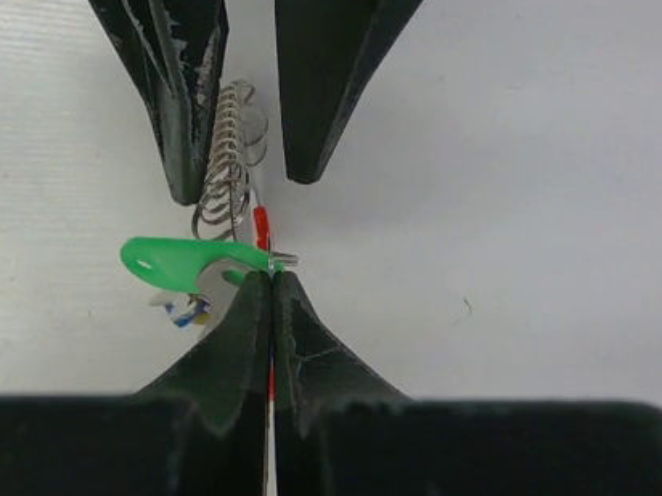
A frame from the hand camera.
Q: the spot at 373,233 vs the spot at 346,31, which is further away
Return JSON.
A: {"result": "spot at 373,233"}
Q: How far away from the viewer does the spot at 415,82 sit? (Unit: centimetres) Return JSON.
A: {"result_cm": 32.6}
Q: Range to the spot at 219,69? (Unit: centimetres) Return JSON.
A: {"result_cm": 13.6}
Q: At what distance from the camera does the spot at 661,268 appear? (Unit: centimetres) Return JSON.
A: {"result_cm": 40.0}
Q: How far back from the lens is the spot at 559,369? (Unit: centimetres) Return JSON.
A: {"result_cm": 38.2}
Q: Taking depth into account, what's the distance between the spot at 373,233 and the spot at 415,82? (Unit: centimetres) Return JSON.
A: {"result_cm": 8.1}
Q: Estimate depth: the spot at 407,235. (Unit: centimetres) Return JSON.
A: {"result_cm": 33.5}
